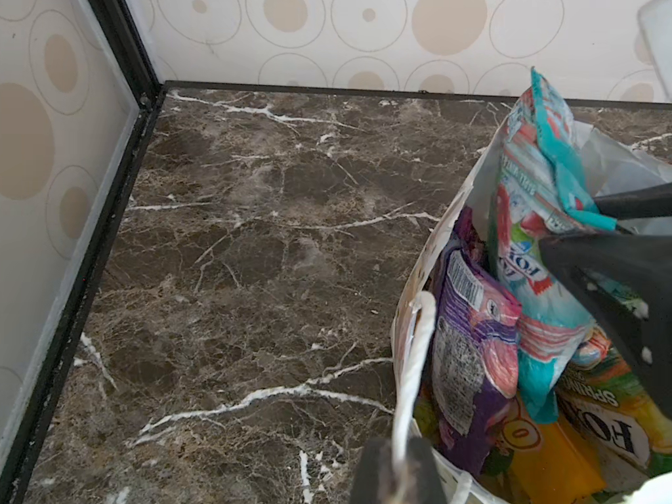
<question>What's the remaining forward stroke to the teal packet at (527,188)?
a. 133 mm b. 446 mm c. 243 mm</question>
<answer>a</answer>
<question>What would it take, sideways and vertically, for the arm to point at the teal packet at (527,188)?
a. 66 mm left, 2 mm up b. 66 mm right, 2 mm up</question>
<answer>b</answer>
